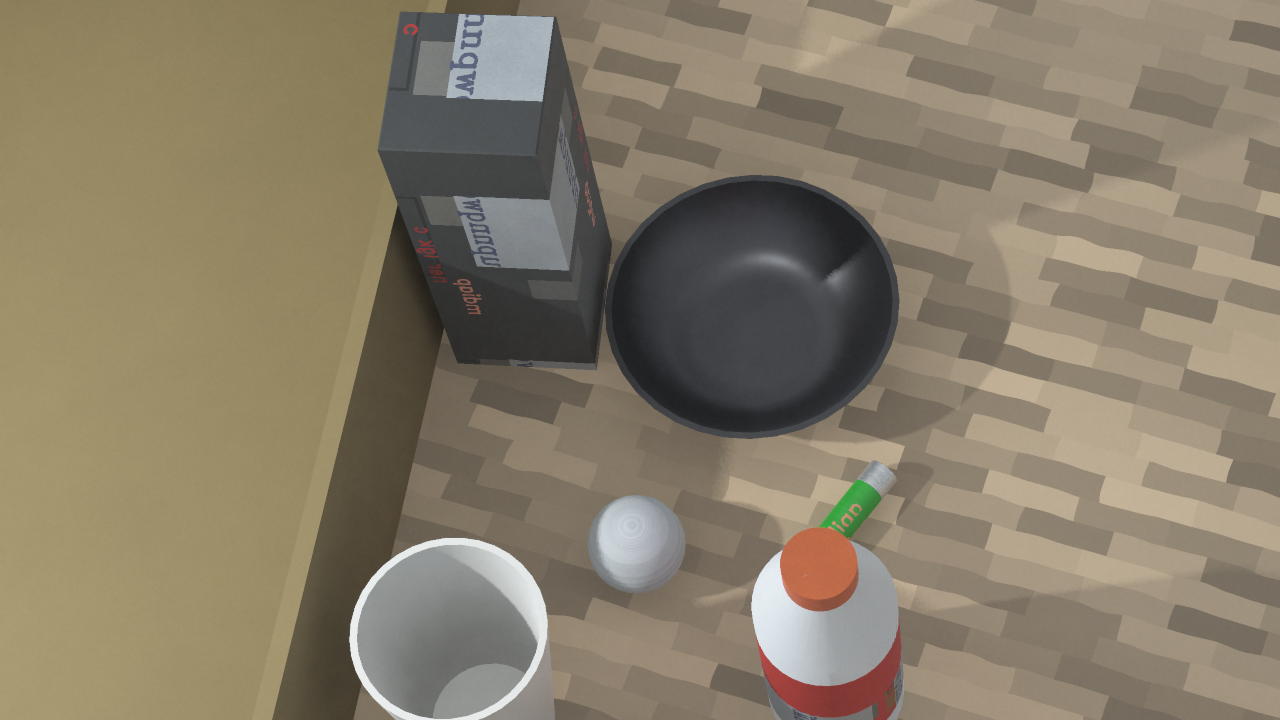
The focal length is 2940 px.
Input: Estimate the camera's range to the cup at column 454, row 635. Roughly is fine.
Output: 1.3 m
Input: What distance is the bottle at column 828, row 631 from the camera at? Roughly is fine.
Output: 1.2 m
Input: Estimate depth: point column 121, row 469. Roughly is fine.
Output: 1.3 m
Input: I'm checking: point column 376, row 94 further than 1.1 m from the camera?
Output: Yep
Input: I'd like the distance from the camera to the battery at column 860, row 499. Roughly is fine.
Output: 1.3 m
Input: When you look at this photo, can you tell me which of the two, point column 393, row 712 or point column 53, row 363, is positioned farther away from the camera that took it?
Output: Point column 53, row 363
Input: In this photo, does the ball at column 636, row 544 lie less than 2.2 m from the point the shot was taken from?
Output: Yep
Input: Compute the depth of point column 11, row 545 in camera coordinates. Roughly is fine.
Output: 1.3 m
